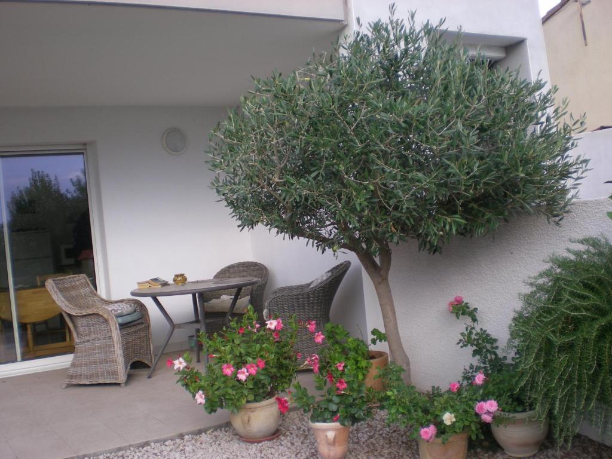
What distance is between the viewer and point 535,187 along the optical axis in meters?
2.82

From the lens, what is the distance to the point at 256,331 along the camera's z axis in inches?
132

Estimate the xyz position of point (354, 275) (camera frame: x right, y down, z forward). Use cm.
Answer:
(41, 40, 487)

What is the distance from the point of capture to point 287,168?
3021mm

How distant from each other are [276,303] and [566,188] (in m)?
2.42

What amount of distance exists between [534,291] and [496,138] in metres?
0.76

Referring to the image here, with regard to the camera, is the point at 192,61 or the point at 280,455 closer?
the point at 280,455

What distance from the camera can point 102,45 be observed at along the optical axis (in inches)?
162

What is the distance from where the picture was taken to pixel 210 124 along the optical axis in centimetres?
645

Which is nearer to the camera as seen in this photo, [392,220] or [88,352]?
[392,220]

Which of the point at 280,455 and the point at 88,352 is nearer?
the point at 280,455

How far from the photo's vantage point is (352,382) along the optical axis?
289 cm

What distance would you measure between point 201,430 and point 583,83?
8276 mm

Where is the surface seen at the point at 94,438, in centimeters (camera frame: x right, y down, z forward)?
(-127, 126, 341)

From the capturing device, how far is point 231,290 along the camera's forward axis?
20.4ft

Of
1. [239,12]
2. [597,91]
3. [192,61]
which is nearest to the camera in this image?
[239,12]

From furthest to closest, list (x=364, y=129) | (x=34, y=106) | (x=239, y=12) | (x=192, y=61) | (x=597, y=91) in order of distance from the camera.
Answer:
1. (x=597, y=91)
2. (x=34, y=106)
3. (x=192, y=61)
4. (x=239, y=12)
5. (x=364, y=129)

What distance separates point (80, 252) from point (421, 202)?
429cm

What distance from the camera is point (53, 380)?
5160mm

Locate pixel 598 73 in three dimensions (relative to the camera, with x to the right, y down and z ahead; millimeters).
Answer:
(4488, -2388, 8719)

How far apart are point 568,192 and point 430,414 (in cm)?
132

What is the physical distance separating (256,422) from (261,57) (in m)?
2.92

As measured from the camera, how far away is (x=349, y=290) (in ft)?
16.3
